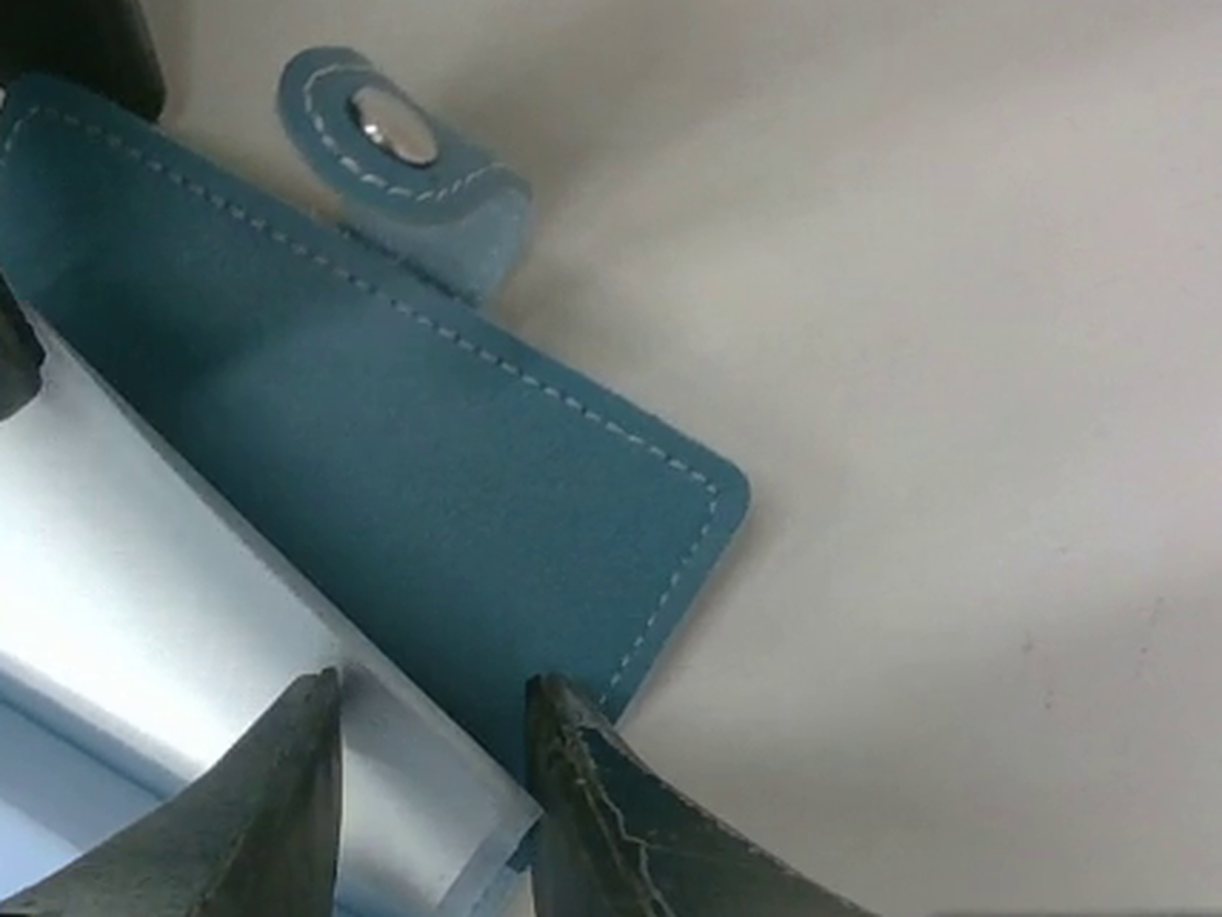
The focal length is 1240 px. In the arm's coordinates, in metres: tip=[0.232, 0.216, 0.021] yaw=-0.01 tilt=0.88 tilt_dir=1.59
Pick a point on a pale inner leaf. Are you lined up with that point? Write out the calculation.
Pale inner leaf: pixel (95, 624)
Spot straight below the gripper: (433, 683)
Gap right in the image: about -0.044 m
Gap up in the image: about 0.008 m
Image right, in the arm's axes = (cos(yaw), sin(yaw)) = (cos(-0.01), sin(-0.01)) = (1.000, -0.010)
Image up, in the arm's axes = (-sin(yaw), cos(yaw)) = (0.010, 1.000)
Move = gap right * image right + gap up * image up = -0.044 * (1.000, -0.010) + 0.008 * (0.010, 1.000) = (-0.044, 0.008) m
Target = tip + move = (0.232, 0.216) + (-0.044, 0.008) = (0.188, 0.224) m
Length of the move = sqrt((-0.044)^2 + 0.008^2) = 0.045 m
Lined up (within 0.02 m)? 0.045 >= 0.02, so no
